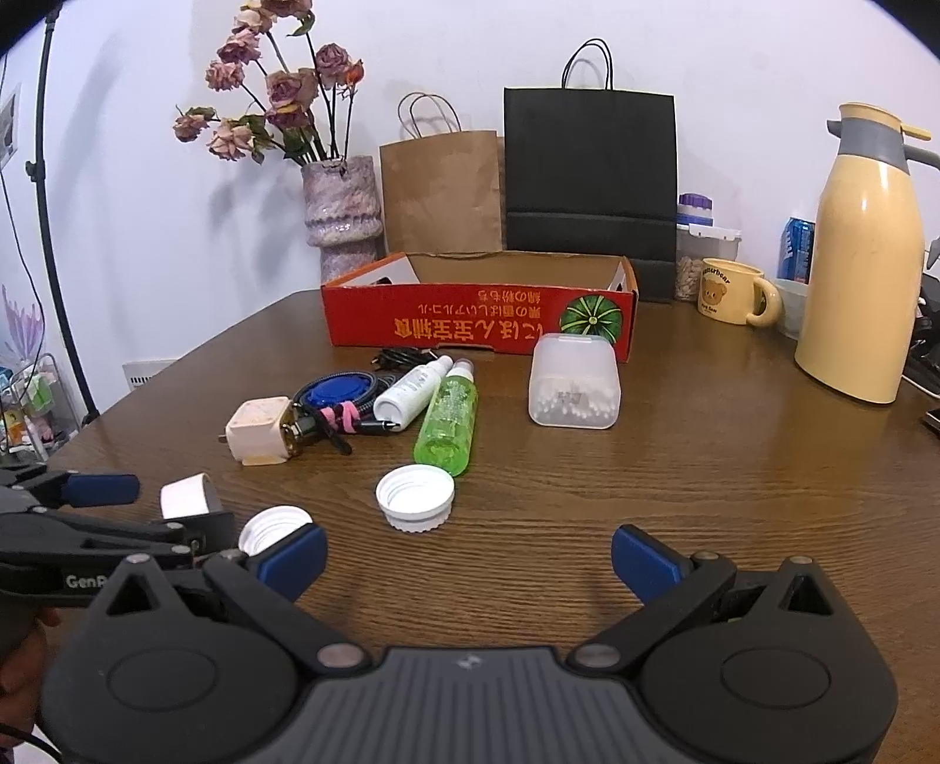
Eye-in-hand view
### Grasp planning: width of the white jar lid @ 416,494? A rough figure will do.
The span of the white jar lid @ 416,494 from edge to edge is 4cm.

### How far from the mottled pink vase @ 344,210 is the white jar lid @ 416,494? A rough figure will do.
The distance of the white jar lid @ 416,494 from the mottled pink vase @ 344,210 is about 57cm.

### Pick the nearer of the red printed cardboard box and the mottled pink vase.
Between the red printed cardboard box and the mottled pink vase, the one that comes first in depth is the red printed cardboard box.

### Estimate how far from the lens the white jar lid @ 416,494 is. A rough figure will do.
Relative to the camera, the white jar lid @ 416,494 sits at a depth of 22cm.

